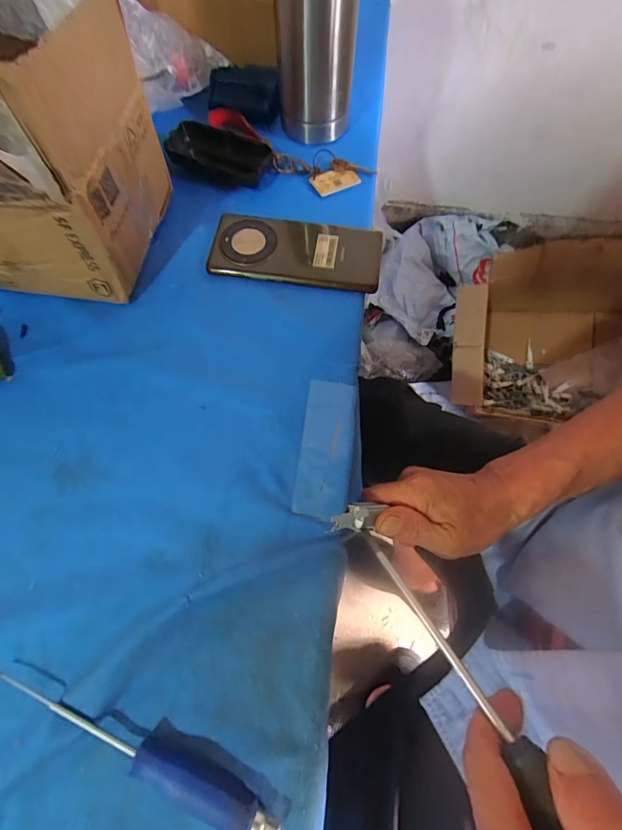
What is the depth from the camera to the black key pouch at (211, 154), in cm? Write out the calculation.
Edges: (164, 139), (267, 173)
Physical span across the line of sight ≈ 11.7 cm
Span in pixels = √((267 - 164)² + (173 - 139)²) = 108 px
Focal length ≈ 390 px
Depth = focal length × physical span / span in pixels = 390 × 11.7 / 108 = 42.2 cm
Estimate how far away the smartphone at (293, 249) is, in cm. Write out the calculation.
Edges: (212, 241), (381, 264)
Physical span across the line of sight ≈ 16.7 cm
Span in pixels = √((381 - 212)² + (264 - 241)²) = 171 px
Depth = focal length × physical span / span in pixels = 390 × 16.7 / 171 = 38.1 cm
